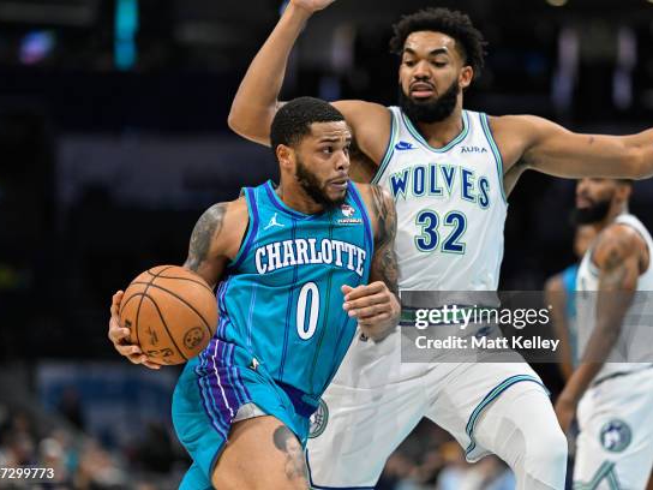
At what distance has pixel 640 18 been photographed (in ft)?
146

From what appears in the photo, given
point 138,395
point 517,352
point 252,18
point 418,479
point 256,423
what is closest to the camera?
point 256,423

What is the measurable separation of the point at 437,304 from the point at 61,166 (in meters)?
28.1

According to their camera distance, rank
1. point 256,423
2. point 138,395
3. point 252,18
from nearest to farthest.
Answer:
point 256,423 → point 138,395 → point 252,18

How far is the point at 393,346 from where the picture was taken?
13.2 metres

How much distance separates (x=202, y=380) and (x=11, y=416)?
83.2ft

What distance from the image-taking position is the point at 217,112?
40475 mm

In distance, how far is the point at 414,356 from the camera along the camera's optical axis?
1312 centimetres

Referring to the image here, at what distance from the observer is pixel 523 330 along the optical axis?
46.2ft

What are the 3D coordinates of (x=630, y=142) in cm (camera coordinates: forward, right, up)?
(1354, 164, 55)

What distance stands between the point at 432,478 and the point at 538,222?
12.9 m

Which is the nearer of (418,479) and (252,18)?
(418,479)

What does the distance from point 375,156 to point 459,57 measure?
2.47 feet

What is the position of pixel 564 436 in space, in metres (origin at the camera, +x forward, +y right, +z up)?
(12.22, 1.16, -0.93)

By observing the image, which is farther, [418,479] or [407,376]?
[418,479]

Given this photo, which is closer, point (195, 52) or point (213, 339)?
point (213, 339)

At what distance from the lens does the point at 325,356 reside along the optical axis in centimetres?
1209

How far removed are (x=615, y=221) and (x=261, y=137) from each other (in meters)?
3.71

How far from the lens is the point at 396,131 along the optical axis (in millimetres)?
13569

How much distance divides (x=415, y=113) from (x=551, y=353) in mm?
2244

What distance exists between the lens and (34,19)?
44.0 metres

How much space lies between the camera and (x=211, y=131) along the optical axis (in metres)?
40.5

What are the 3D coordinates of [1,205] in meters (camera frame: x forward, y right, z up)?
(41.02, -5.31, 0.64)
